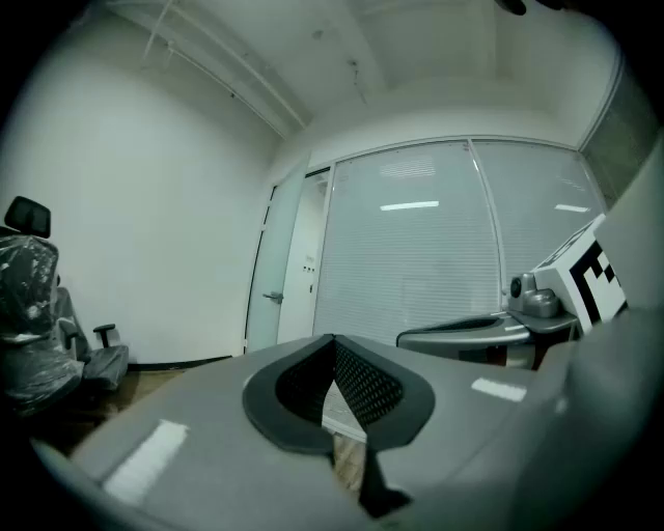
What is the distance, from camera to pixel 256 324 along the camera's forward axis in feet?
4.696

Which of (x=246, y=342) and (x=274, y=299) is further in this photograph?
(x=246, y=342)

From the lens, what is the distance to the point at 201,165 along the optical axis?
110.8 centimetres

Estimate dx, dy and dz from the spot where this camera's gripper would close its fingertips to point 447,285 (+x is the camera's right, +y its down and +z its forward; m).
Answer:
(0.634, 0.069, 0.652)

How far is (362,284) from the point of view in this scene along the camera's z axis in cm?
100.1

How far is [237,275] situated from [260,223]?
2.105 ft

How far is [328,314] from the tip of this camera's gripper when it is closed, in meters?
1.007

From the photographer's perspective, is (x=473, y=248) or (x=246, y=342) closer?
(x=473, y=248)

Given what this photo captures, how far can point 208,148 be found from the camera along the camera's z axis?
3.677 ft

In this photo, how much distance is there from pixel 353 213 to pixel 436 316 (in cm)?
88.5

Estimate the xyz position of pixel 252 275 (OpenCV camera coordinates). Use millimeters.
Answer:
(-876, 124, 1590)

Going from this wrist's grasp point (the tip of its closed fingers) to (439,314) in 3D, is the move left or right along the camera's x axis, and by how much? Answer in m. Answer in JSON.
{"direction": "right", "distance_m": 0.584}

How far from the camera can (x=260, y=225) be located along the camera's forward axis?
5.498 ft

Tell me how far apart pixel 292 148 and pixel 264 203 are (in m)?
0.827

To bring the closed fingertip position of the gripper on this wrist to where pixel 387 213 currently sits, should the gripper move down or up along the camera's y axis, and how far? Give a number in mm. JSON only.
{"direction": "up", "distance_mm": 403}

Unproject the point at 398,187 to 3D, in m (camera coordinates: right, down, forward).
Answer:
(0.469, -0.550, 1.005)

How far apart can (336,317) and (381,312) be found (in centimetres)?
30.6

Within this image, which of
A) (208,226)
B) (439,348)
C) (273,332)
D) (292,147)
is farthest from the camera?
(292,147)

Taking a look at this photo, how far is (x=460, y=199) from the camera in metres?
0.793

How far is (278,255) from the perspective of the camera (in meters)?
1.120

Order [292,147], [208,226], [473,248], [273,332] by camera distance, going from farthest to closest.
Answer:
[292,147] > [208,226] > [273,332] > [473,248]

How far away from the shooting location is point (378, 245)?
1001mm

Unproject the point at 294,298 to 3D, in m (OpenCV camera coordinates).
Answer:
(-0.342, 0.300, 1.331)

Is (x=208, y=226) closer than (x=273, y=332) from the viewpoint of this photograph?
No

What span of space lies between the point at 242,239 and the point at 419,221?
169.0cm

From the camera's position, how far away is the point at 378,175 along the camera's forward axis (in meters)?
1.102

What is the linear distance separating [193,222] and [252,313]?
1.064 metres
